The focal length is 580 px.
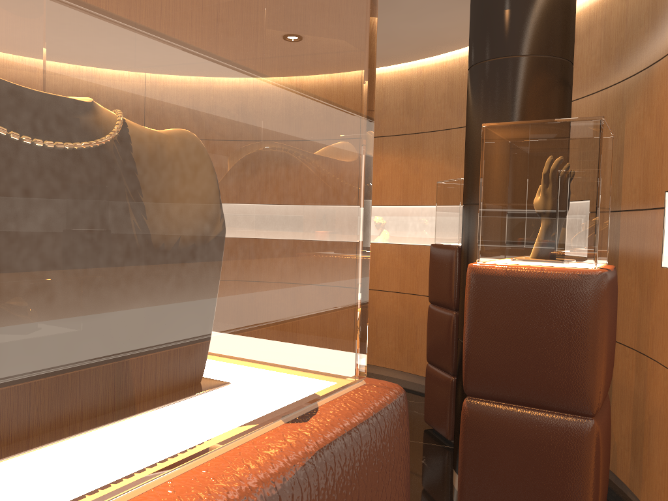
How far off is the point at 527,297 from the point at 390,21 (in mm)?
3463

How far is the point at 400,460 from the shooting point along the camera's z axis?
1.34 ft

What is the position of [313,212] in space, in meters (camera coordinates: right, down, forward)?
(-0.01, -0.02, 0.36)

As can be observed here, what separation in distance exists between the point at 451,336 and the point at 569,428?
239 cm

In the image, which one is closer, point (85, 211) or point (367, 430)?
point (85, 211)

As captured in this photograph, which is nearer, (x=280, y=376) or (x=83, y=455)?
(x=83, y=455)

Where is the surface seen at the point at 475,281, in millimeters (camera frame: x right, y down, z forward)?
(506, 111, 2065)

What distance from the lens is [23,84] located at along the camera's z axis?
0.20 m

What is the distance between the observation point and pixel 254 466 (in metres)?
0.29

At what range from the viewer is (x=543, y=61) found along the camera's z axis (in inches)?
128

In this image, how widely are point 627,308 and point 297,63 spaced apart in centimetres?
372

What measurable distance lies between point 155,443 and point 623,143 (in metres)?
3.98

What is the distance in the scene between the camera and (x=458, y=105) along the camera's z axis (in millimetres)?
5571

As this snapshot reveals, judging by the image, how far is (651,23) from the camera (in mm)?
3359

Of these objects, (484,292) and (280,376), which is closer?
(280,376)

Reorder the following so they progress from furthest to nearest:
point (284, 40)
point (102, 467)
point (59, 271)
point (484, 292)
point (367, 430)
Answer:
point (484, 292) > point (367, 430) > point (284, 40) > point (102, 467) > point (59, 271)

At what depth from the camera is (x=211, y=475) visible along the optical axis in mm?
273

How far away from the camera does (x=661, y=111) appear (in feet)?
10.5

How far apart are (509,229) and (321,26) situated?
1792 millimetres

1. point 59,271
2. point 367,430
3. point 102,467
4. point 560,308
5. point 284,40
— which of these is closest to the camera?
point 59,271

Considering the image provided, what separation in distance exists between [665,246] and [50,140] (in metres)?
3.43

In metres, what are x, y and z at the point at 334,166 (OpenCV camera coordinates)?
(0.00, -0.06, 0.38)

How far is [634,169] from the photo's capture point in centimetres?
351
